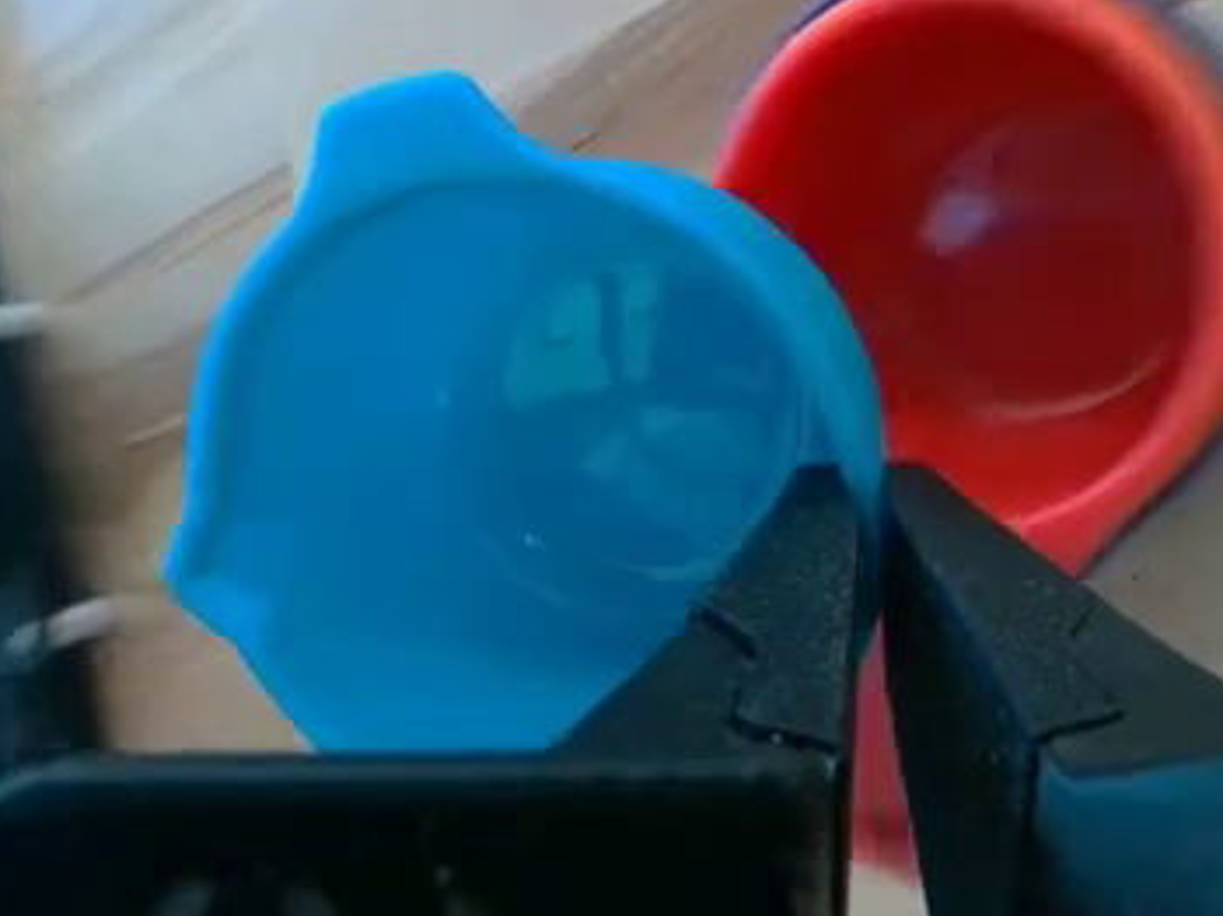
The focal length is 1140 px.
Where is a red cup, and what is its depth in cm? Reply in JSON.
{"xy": [994, 152], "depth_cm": 19.8}
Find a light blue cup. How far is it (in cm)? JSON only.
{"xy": [536, 361], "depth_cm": 13.3}
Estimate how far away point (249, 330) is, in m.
0.11
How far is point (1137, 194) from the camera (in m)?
0.19
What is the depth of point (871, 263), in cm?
19.9
